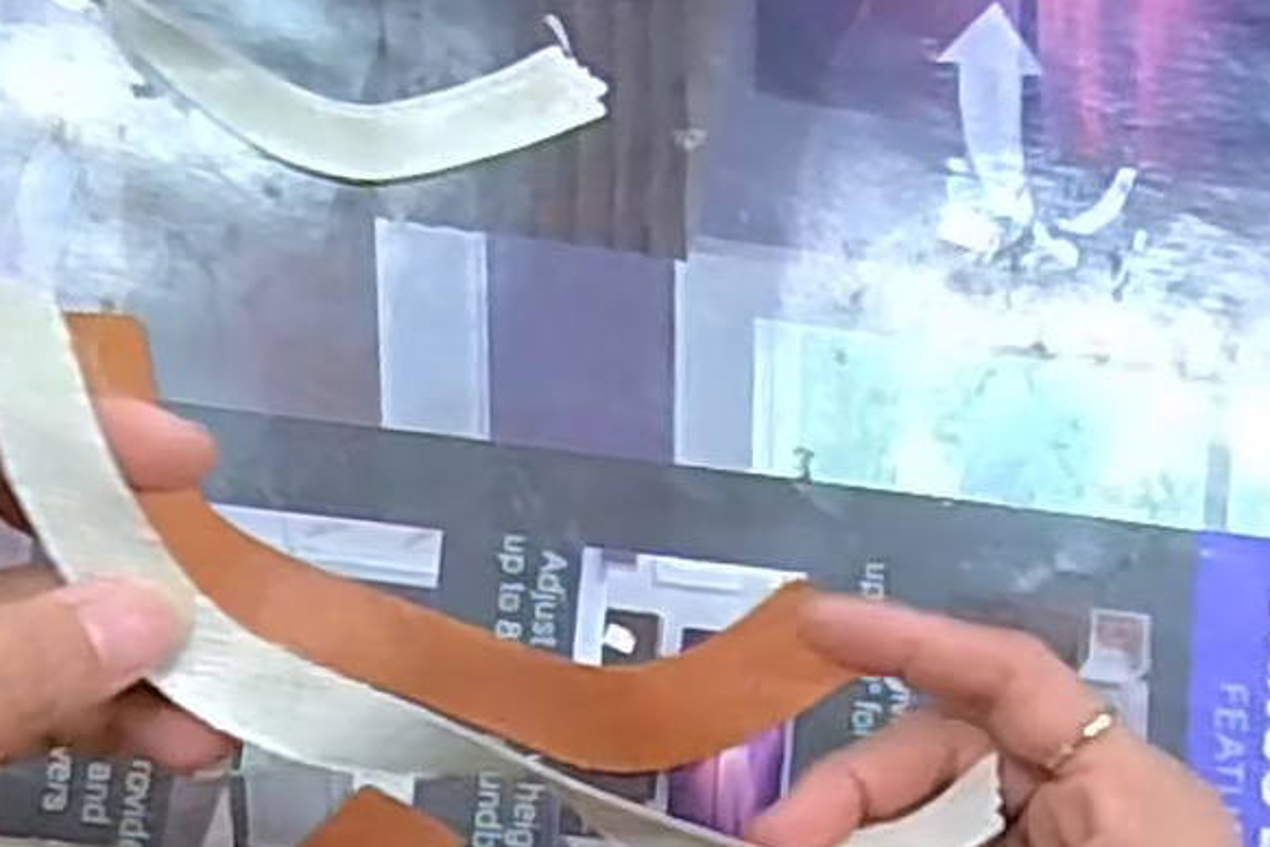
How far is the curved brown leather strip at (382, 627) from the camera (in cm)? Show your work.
Edge pixels: (83, 373), (850, 682)
True span ≈ 19.5 cm
Span in the image = √((850 − 83)² + (682 − 373)²) = 827 px
Focal length ≈ 1550 px
Distance = focal length × true span / span in the image = 1550 × 19.5 / 827 = 36.5 cm
